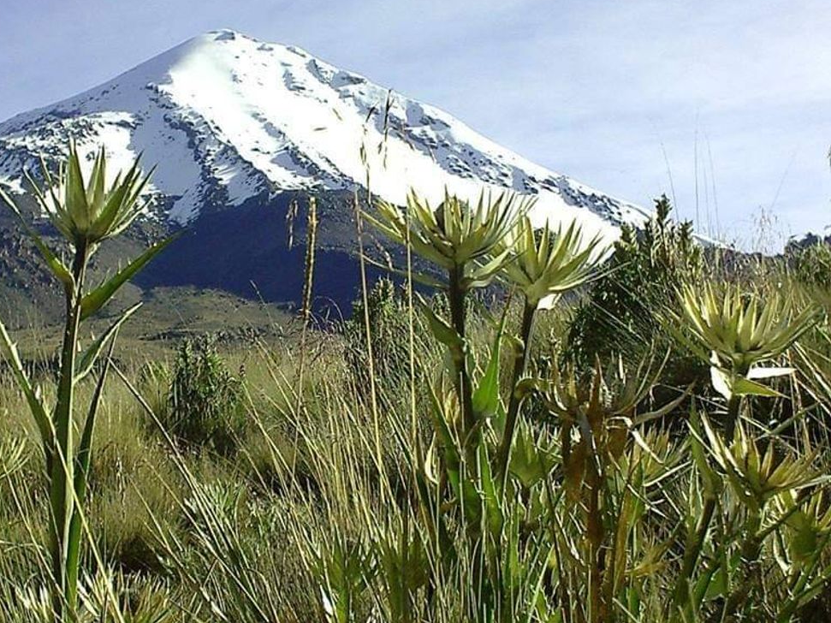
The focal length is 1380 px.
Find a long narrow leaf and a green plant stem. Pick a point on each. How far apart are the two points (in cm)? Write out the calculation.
Long narrow leaf: at (14, 364), depth ≈ 139.8 cm
Green plant stem: at (514, 389), depth ≈ 136.7 cm
Offset in the image plane ≈ 50.2 cm
Depth offset = 139.8 - 136.7 = 3.1 cm
Straight-line distance = √(offset in the image plane² + depth offset²) = √(50.2² + 3.1²) = 50.3 cm
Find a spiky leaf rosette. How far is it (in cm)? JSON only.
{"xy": [550, 261], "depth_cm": 142.9}
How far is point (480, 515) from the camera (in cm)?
140.2
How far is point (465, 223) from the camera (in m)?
1.409
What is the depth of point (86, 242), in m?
1.441
